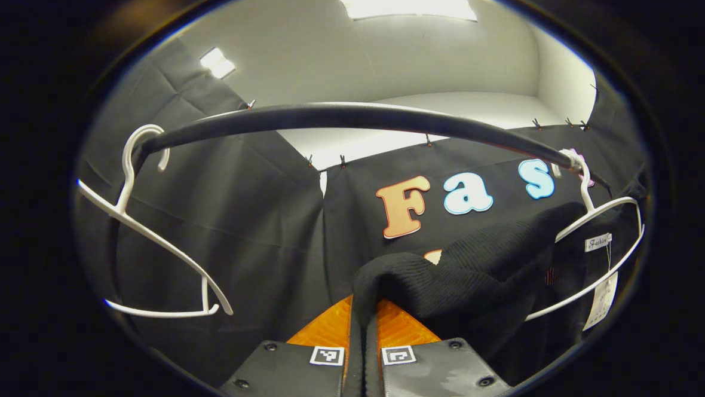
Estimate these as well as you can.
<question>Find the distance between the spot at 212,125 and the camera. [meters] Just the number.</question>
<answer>0.091</answer>
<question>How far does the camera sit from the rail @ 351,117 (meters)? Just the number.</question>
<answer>0.096</answer>
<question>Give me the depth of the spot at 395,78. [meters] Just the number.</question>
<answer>1.489</answer>
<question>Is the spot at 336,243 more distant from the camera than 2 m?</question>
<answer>no</answer>
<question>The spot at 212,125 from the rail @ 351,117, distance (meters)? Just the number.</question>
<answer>0.091</answer>
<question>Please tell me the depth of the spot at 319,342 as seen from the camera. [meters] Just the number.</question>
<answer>0.062</answer>
